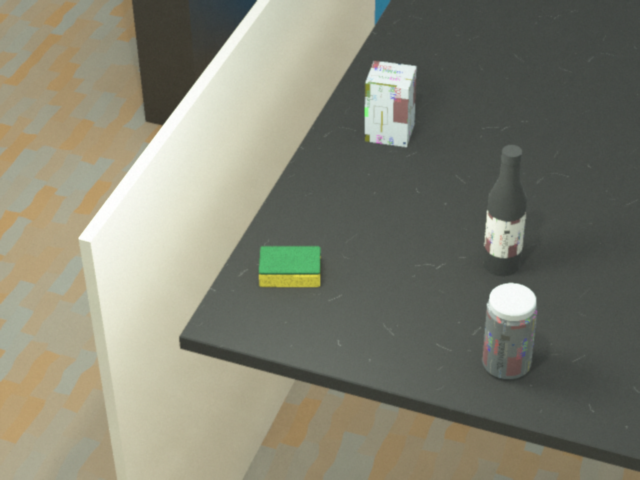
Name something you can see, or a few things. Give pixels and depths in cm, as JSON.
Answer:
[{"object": "jar", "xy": [509, 331], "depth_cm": 213.1}, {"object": "bottle", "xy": [506, 217], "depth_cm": 229.2}]

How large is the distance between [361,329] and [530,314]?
0.290 metres

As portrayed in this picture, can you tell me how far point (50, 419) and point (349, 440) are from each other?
26.77 inches

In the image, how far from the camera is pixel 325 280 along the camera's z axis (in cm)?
237.1

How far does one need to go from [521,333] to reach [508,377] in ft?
0.298

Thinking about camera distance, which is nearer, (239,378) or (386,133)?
(386,133)

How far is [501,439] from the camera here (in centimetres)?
329.1

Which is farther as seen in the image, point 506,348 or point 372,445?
point 372,445

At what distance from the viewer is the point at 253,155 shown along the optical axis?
280.3 centimetres

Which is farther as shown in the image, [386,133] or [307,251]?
[386,133]

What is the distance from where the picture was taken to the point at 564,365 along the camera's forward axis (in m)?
2.224

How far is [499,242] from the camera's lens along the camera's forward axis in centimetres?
232.8

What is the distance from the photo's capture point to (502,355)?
2.166m

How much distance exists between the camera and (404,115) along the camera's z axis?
2.585 metres

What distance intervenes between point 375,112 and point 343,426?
3.192 feet

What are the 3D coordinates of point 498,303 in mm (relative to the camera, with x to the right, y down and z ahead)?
(257, 91, 2129)

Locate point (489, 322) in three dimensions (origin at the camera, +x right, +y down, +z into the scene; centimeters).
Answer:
(24.6, 12.0, 214.9)

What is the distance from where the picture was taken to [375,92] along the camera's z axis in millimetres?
2568
